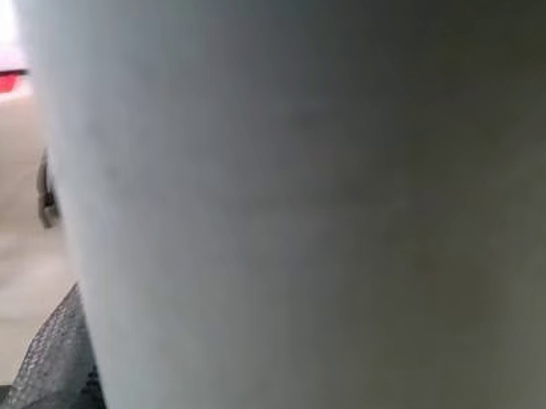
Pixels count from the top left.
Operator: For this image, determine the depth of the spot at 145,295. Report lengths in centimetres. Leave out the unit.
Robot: 6
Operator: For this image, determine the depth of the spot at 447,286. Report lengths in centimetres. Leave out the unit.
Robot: 5
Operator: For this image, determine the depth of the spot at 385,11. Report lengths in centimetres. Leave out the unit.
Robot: 4
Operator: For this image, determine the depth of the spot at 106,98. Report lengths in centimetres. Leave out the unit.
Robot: 5
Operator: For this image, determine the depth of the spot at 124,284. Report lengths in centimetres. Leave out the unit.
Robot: 6
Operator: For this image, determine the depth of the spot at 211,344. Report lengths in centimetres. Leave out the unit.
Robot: 6
